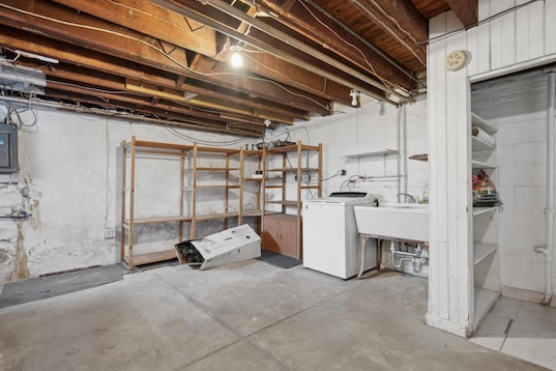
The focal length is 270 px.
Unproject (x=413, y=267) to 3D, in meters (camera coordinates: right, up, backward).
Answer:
(1.69, -1.02, -3.38)

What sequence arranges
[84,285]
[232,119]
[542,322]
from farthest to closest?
[232,119]
[84,285]
[542,322]

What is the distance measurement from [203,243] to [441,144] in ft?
10.3

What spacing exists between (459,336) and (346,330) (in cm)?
82

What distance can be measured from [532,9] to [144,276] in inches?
170

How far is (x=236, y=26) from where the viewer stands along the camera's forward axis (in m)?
1.97

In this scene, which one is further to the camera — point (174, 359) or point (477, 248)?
point (477, 248)

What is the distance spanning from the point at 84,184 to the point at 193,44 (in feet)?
9.42

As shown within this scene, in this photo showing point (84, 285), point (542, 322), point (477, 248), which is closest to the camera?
point (542, 322)

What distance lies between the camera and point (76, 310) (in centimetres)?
251

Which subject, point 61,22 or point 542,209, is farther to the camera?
point 542,209

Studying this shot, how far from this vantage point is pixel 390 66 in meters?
2.78

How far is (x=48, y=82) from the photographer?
2724mm

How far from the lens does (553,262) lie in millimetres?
2476

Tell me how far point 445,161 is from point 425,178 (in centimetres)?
134

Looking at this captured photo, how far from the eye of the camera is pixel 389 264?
11.9 ft

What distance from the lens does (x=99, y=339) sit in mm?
2039

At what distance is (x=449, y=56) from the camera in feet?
6.57

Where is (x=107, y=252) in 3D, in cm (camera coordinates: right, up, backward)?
(-250, -97, -400)

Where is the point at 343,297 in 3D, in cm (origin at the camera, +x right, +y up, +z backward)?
(66, -113, -273)

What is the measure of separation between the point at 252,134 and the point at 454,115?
389 cm

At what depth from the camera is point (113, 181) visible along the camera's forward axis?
4027mm

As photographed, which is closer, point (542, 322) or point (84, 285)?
point (542, 322)
